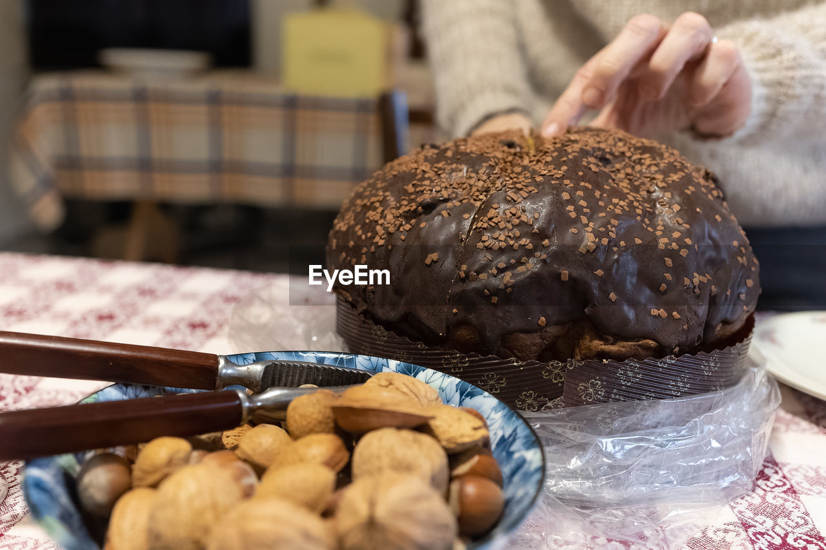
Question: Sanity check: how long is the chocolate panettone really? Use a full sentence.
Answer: The maximum extent of the chocolate panettone is roughly 228 millimetres.

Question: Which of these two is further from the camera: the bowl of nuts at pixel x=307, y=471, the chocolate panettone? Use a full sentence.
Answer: Comparing the bowl of nuts at pixel x=307, y=471 with the chocolate panettone, the object at greater depth is the chocolate panettone.

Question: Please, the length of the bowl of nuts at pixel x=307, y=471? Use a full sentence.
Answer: End to end, the bowl of nuts at pixel x=307, y=471 spans about 202 millimetres.

